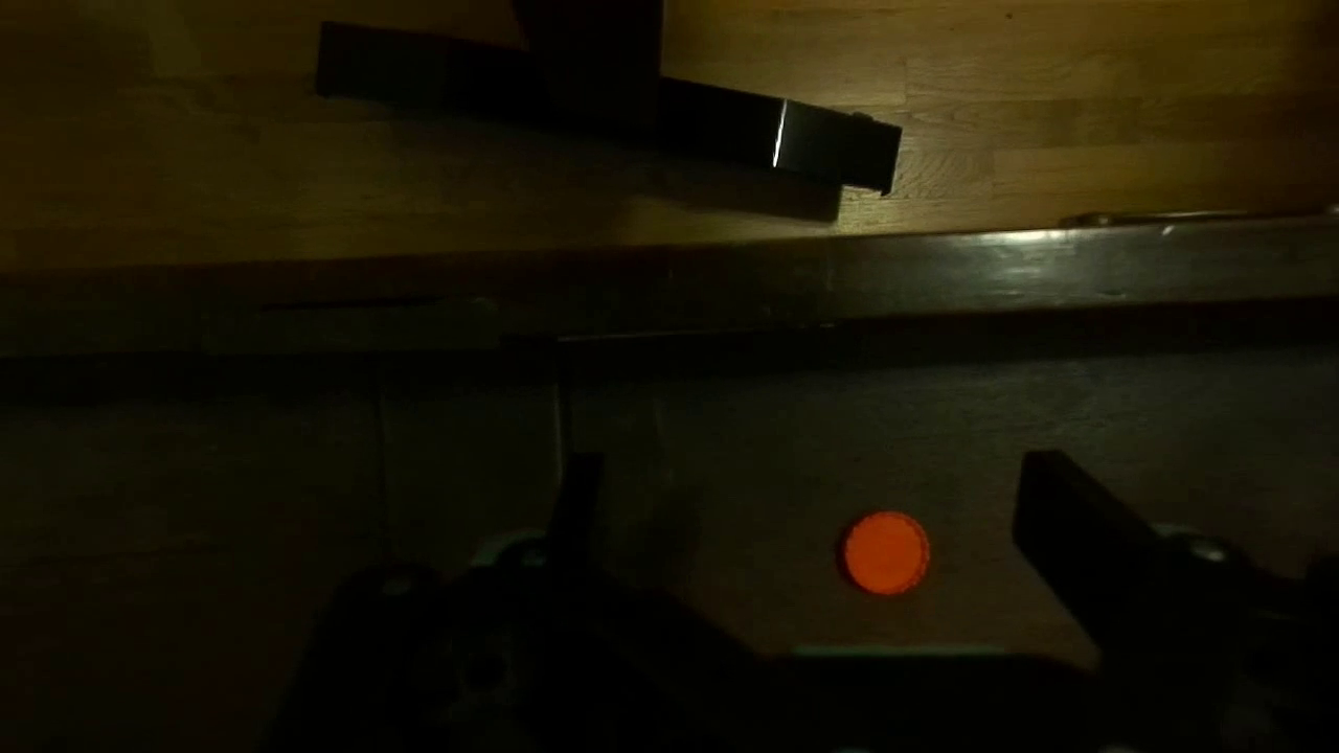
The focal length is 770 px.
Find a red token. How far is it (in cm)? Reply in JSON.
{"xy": [887, 551], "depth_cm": 29.7}
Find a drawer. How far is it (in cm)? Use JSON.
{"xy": [943, 274], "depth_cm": 19.9}
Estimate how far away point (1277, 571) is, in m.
0.302
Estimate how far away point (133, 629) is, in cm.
29.6
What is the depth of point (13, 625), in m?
0.293
